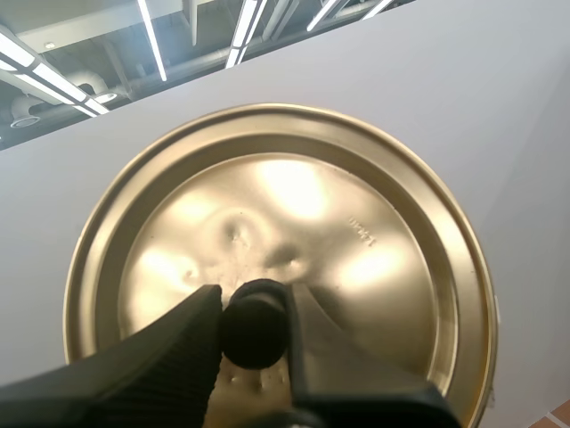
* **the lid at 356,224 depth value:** 15.2 cm
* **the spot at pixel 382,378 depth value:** 6.1 cm
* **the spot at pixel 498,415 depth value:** 64.1 cm
